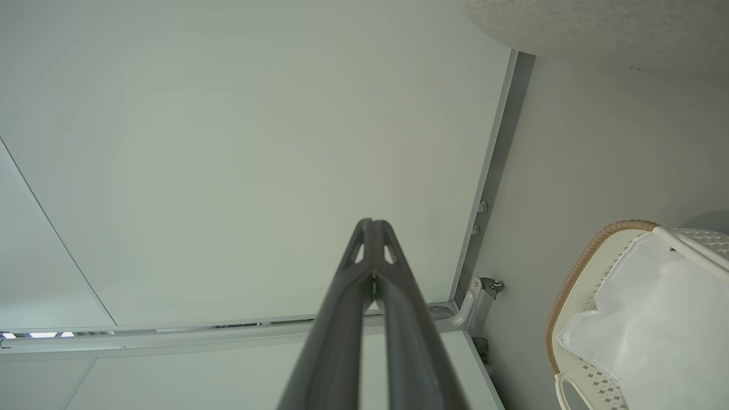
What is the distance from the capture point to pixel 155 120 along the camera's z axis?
2.015ft

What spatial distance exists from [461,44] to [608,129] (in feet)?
1.150

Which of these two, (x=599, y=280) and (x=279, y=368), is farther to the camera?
(x=279, y=368)

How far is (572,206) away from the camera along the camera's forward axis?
60.3 centimetres

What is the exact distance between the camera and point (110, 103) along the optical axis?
0.583m

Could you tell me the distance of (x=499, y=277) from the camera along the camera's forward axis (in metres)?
0.909

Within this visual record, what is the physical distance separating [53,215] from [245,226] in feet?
1.572

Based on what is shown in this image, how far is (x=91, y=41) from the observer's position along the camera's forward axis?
51.8 centimetres

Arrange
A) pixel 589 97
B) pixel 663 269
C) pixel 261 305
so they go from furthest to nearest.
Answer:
pixel 261 305
pixel 589 97
pixel 663 269

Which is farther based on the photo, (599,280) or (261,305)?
(261,305)

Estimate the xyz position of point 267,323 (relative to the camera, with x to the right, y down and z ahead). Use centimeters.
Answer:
(-35.6, 36.2, 102.8)

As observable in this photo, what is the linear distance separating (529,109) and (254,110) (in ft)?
2.245

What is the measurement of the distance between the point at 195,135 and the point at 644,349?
3.085ft

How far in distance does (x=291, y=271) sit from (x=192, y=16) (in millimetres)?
681

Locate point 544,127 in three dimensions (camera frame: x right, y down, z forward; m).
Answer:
(0.437, -0.236, 0.675)

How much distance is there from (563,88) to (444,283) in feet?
2.322

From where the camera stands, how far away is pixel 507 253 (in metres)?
0.850

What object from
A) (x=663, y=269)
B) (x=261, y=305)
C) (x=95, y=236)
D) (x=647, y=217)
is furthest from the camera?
(x=261, y=305)

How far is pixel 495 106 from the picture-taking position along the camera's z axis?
0.715 m

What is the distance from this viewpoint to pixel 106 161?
25.33 inches

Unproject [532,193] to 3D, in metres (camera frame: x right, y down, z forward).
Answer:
(0.438, -0.081, 0.728)

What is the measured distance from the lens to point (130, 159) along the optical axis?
65.0 centimetres

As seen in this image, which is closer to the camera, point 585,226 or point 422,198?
point 585,226
